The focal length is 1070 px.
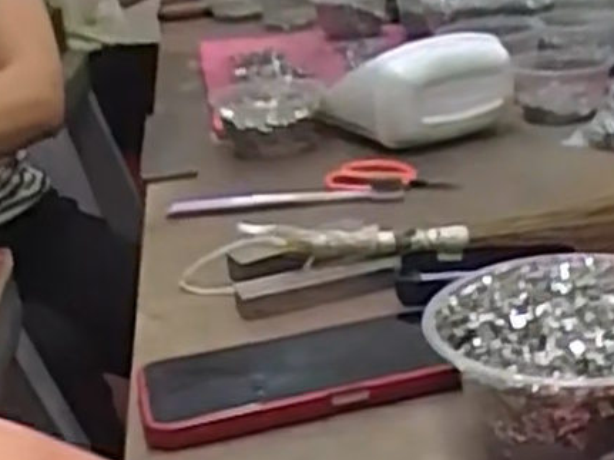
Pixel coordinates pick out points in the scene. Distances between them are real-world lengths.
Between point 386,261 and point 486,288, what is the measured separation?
18.5 centimetres

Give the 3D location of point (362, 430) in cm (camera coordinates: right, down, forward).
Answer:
(2.7, 9.8, 52.1)

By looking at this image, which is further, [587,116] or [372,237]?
[587,116]

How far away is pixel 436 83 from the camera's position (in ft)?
3.108

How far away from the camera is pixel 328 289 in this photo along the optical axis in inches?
26.12

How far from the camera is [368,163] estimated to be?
0.921m

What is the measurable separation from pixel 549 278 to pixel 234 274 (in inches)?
10.39

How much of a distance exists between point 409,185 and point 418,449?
393 mm

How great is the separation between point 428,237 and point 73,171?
114.6 cm

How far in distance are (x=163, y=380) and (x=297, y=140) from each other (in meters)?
0.455

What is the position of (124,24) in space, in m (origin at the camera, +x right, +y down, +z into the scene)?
(-0.341, -0.387, 2.088)

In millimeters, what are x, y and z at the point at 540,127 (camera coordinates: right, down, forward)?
(222, -98, 1008)

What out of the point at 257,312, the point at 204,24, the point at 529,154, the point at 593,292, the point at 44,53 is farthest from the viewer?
the point at 204,24

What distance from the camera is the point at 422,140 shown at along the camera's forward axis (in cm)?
96.9

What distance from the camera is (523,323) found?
18.12 inches

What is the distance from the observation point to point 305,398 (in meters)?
0.527

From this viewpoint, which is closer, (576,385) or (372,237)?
(576,385)

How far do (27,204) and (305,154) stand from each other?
1.267 feet

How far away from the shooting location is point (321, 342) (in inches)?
23.05

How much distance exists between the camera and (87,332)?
1.031 meters

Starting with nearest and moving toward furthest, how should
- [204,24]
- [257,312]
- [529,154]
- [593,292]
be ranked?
[593,292]
[257,312]
[529,154]
[204,24]

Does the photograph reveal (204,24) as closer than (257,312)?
No

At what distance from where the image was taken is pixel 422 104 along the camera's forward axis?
3.145 ft
